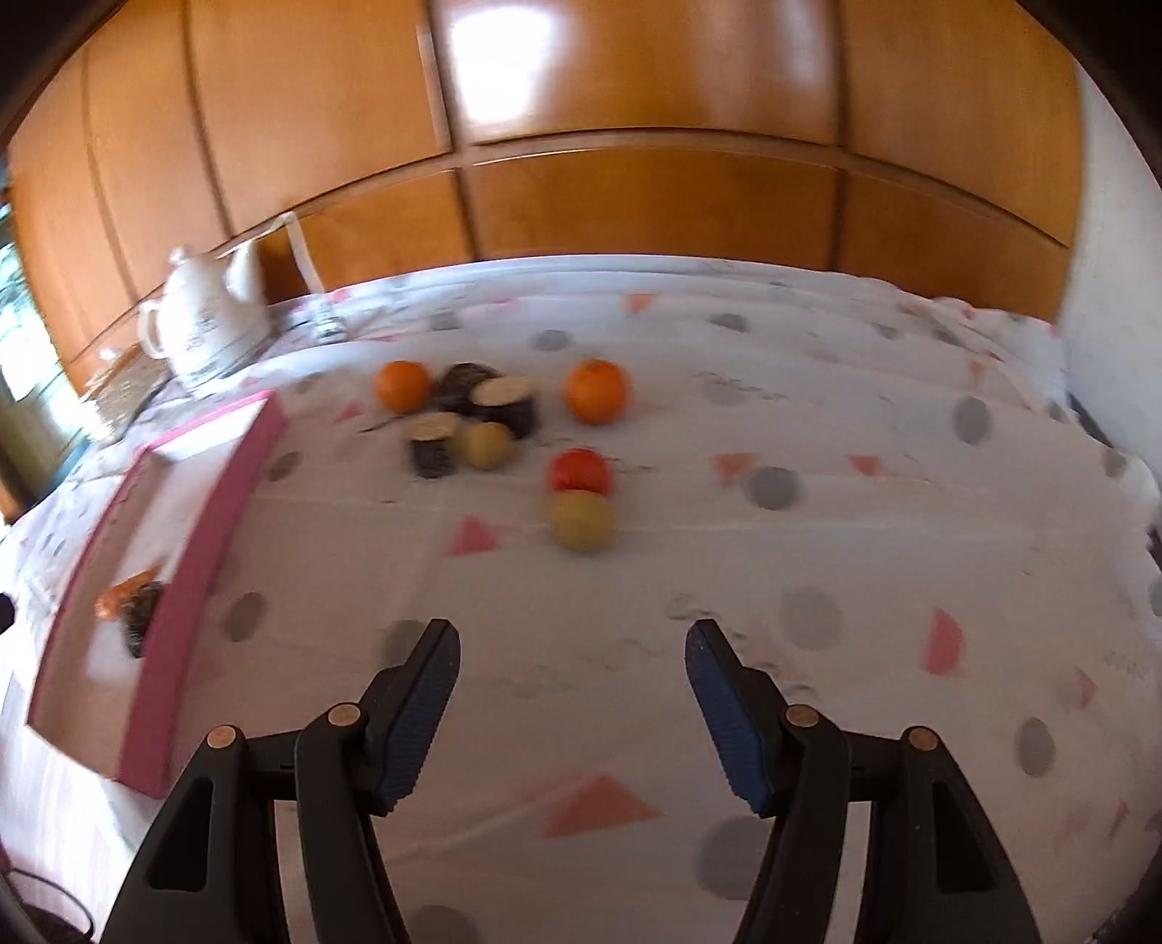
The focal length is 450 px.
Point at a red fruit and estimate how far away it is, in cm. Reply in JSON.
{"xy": [579, 470], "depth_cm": 20.7}
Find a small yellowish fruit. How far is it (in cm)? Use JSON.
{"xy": [486, 445], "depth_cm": 23.4}
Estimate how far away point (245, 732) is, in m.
0.14
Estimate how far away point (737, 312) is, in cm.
30.4
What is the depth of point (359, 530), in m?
0.22
